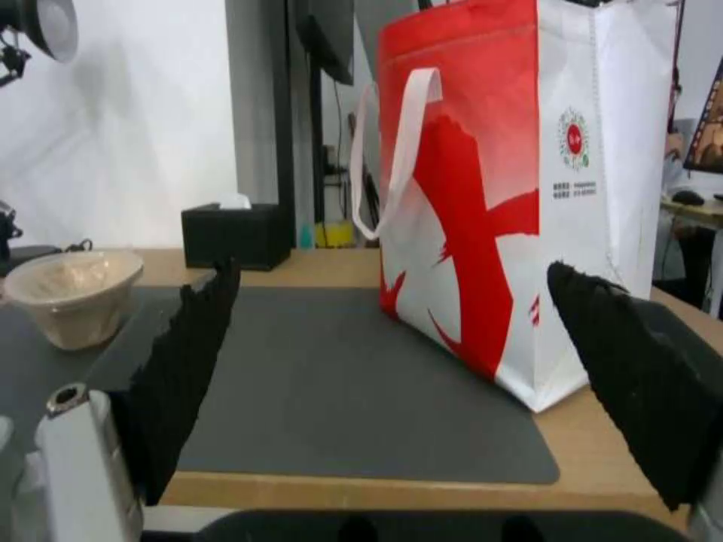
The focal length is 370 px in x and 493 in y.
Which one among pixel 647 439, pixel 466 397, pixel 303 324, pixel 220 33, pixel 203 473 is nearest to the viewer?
pixel 647 439

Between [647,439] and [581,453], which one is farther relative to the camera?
[581,453]

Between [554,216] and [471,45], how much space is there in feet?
0.46

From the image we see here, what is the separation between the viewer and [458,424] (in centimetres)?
35.2

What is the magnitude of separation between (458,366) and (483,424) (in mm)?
88

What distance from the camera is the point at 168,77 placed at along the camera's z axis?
895 mm

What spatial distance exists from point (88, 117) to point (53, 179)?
16.9 centimetres

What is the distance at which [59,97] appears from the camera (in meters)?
0.92

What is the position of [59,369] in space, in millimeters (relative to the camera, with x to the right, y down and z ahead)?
(-373, 88, 442)

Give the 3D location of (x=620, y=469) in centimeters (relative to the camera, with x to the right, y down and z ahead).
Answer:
(21.5, 12.3, 30.4)

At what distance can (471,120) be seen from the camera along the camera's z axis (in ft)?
1.11

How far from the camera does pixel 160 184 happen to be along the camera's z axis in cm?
94.3

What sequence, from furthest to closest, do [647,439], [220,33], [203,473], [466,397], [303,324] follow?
1. [220,33]
2. [303,324]
3. [466,397]
4. [203,473]
5. [647,439]

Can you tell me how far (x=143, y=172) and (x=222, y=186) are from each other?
0.21 meters

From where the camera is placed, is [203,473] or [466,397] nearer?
[203,473]

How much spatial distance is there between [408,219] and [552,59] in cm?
18.0

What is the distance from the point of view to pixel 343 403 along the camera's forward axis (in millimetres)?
381

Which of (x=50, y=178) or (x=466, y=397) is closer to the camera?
(x=466, y=397)

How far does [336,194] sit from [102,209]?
4.046 ft

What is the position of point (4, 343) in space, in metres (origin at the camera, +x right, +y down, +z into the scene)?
(-0.500, 0.072, 0.501)

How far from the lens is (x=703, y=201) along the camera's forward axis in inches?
52.77

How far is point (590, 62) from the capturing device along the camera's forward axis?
1.129 feet

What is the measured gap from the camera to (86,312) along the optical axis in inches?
17.21
